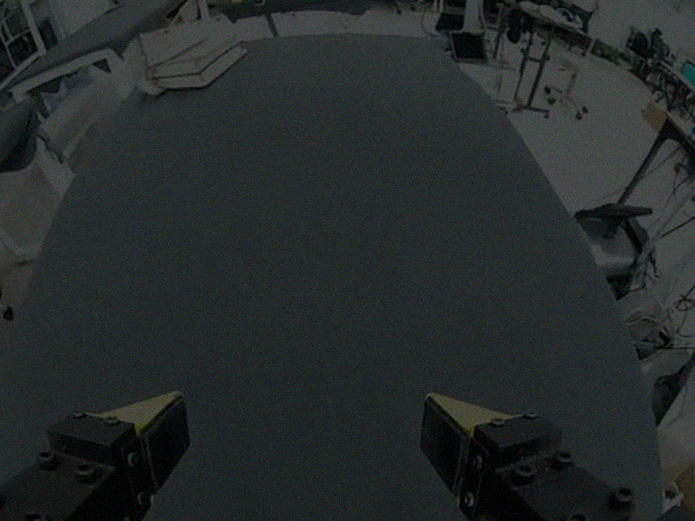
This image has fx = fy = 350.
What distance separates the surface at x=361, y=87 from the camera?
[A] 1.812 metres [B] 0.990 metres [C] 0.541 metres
C
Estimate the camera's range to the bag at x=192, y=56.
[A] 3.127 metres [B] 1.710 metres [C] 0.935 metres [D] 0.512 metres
D
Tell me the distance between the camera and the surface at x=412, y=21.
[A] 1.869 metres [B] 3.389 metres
B
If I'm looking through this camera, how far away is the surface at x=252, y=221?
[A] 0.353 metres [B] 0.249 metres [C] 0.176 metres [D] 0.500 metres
A
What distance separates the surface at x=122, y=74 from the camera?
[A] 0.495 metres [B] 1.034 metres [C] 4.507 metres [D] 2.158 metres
B
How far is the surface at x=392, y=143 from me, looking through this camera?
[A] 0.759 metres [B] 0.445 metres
B
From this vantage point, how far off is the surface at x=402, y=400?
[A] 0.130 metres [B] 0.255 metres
B
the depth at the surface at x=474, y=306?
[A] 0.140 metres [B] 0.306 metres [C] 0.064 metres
B
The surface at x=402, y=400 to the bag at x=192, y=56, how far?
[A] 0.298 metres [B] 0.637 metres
B
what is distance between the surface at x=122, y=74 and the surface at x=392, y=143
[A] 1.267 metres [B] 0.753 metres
A
